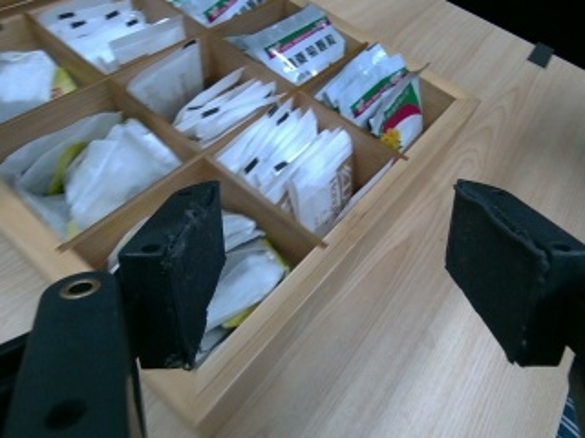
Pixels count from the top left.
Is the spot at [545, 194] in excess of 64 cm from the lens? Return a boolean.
false
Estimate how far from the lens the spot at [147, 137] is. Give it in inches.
approximately 7.3 in
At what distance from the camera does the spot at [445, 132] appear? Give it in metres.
approximately 0.214 m
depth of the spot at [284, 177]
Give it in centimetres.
approximately 18.5 cm
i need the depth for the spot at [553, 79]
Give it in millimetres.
approximately 399 mm
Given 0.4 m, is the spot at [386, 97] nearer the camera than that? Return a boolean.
true
